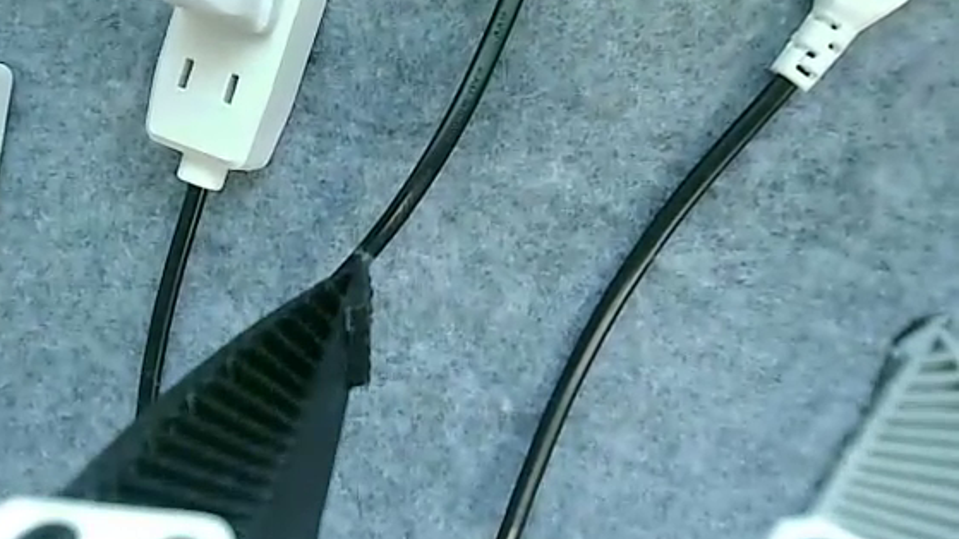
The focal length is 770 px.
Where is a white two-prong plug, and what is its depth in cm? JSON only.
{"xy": [247, 12], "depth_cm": 16.7}
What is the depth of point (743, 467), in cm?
17.8
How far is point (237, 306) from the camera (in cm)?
19.4
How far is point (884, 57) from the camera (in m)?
0.173
